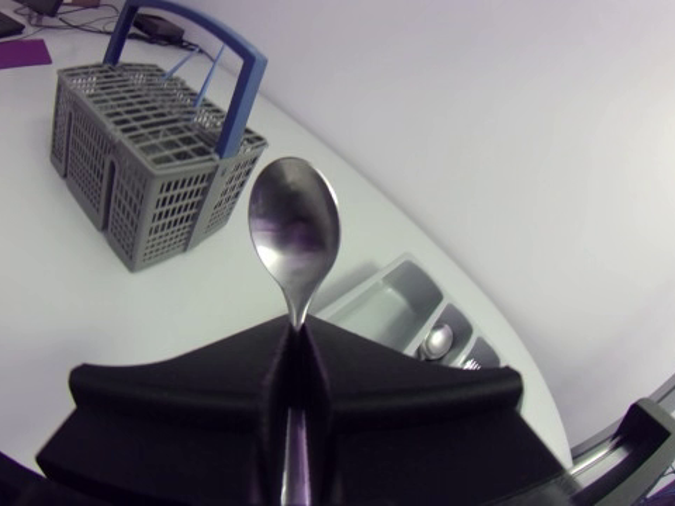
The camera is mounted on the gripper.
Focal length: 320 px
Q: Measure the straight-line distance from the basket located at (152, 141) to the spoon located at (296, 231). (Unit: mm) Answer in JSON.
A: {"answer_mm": 182}
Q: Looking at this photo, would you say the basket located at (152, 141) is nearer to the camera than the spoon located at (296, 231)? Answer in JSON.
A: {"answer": false}
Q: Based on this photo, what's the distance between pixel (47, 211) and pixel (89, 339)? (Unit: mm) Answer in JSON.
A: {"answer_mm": 155}
